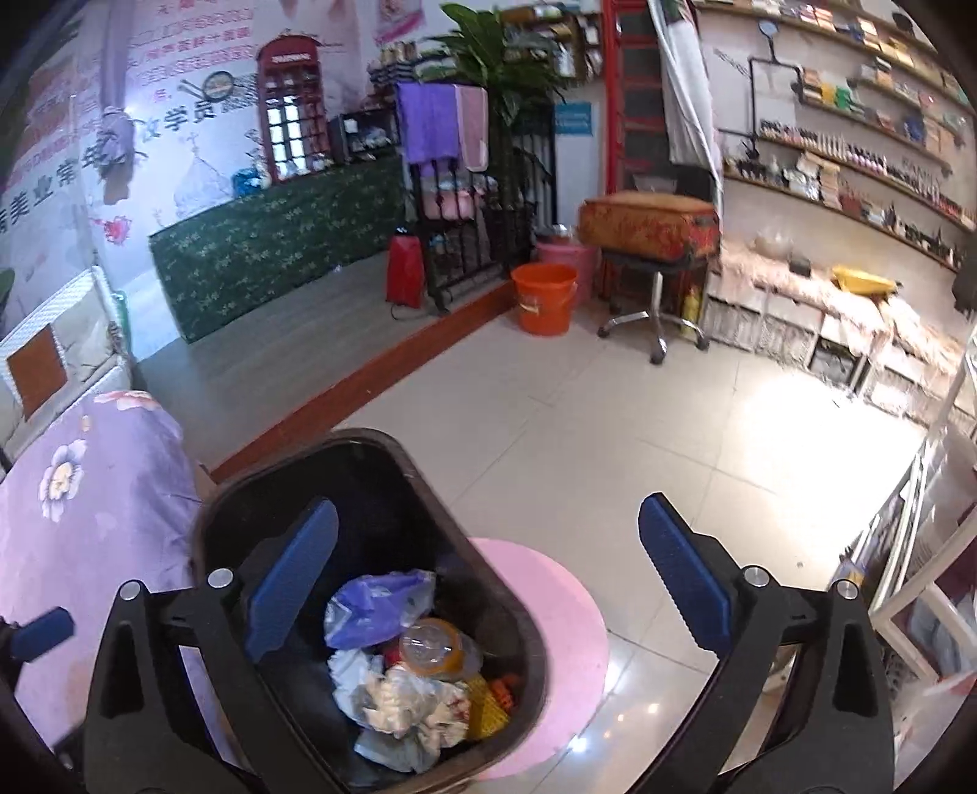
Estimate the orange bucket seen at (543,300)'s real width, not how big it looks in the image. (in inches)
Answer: My estimate is 10.3 in.
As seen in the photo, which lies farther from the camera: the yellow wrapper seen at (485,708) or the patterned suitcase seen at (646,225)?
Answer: The patterned suitcase is further away.
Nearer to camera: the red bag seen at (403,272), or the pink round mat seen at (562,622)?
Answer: The pink round mat is nearer the lens.
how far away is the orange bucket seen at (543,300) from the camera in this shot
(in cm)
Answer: The camera is 153.2 cm from the orange bucket seen at (543,300).
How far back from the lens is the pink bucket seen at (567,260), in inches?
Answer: Somewhere near 65.8 in.
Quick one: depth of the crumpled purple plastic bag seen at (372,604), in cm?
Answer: That's 37.3 cm.
